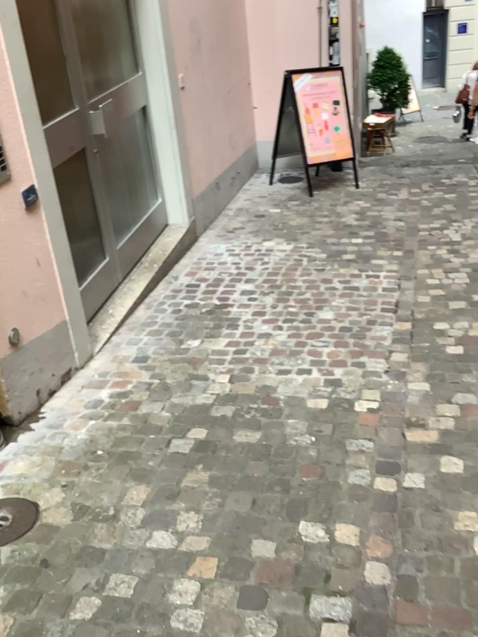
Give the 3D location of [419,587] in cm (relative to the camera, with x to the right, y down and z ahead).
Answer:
(50, 75, 202)

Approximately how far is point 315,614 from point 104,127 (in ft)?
10.8

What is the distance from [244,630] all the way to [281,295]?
2.65 meters

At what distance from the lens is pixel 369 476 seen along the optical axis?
2534 millimetres

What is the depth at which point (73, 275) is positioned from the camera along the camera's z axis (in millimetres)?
3918

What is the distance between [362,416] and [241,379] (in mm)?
651

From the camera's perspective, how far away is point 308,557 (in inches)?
85.1

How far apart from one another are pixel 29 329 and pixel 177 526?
1.27 metres

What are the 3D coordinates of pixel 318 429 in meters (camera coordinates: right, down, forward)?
(0.32, 0.44, 2.87)

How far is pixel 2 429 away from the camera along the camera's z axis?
2.95 m

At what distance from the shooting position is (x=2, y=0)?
2.83 m

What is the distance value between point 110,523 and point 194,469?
0.39m

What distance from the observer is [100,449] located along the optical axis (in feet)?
9.25

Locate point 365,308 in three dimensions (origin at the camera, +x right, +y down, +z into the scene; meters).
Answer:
(0.72, -0.05, 4.06)

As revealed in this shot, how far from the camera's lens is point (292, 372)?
338cm

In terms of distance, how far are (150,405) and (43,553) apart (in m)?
0.99

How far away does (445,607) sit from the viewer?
194cm

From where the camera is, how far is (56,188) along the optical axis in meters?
3.74
